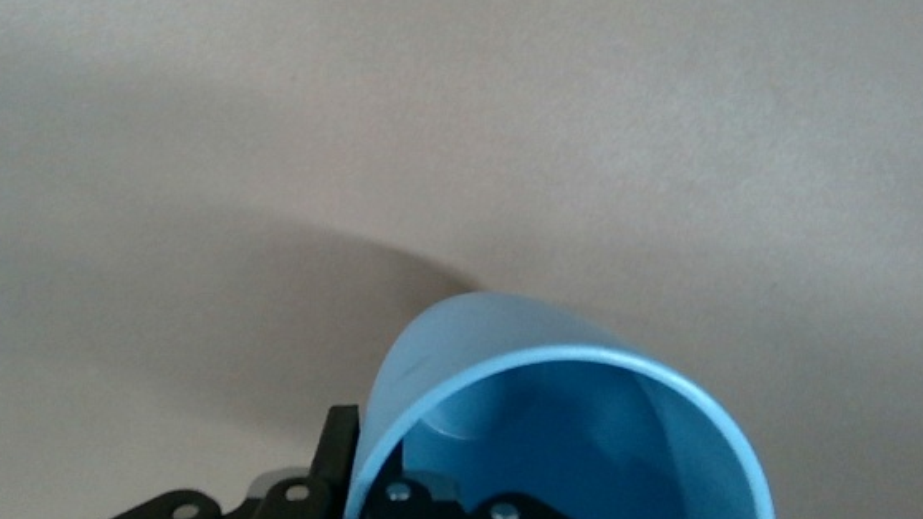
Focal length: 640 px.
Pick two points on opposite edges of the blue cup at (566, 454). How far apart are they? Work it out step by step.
Real span ≈ 7.3 cm
Opposite edges: (356, 454), (755, 455)
Span in the image = sqrt((755 - 356)^2 + (455 - 454)^2) = 399 px
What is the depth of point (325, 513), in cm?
11.2
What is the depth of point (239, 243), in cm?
22.1
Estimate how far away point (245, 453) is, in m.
0.234
